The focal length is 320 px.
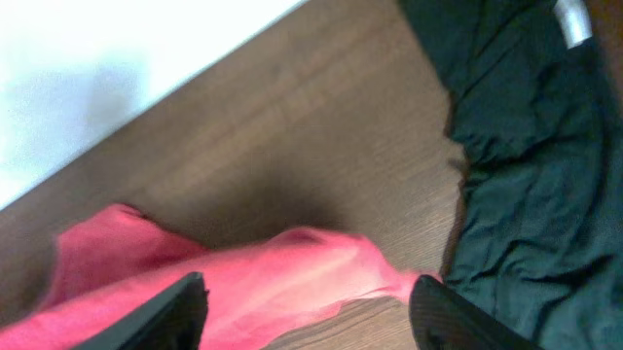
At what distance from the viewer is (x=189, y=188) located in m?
0.470

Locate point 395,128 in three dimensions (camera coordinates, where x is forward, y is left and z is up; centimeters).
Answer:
(40.6, -11.2, 5.8)

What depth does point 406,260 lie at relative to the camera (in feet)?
1.279

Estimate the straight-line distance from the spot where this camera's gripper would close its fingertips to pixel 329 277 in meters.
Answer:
0.252

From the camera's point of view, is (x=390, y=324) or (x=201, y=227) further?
(x=201, y=227)

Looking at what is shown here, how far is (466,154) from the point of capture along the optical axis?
0.382 m

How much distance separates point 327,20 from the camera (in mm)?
440

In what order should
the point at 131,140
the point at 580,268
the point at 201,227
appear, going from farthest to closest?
the point at 131,140
the point at 201,227
the point at 580,268

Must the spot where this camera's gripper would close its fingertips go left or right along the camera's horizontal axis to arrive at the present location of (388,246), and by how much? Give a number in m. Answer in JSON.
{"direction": "right", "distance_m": 0.101}

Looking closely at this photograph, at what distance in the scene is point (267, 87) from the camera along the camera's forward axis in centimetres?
45.3

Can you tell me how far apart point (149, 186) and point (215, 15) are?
27.0cm

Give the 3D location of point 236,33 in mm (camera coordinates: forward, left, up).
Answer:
(448, 103, 200)

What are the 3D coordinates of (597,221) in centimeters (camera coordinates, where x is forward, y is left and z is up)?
(33.0, -30.4, -5.0)

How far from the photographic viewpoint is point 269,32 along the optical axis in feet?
1.508

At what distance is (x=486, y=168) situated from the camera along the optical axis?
0.367m

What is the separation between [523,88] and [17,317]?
830 millimetres

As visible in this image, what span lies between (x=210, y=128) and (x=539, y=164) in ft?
1.386

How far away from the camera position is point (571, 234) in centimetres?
33.7

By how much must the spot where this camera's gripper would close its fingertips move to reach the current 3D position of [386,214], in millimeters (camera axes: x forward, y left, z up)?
(305, -99, -16)

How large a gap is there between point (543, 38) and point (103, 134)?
2.051 feet

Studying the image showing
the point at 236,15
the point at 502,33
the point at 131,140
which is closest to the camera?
the point at 502,33

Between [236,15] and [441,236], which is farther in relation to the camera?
[236,15]

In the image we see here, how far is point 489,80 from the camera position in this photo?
1.225ft

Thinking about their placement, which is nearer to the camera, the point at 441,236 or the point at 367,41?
the point at 441,236

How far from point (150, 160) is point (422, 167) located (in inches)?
15.78

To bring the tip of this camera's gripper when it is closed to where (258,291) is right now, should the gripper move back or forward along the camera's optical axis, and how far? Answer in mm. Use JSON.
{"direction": "forward", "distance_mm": 254}

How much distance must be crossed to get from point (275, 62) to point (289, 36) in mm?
42
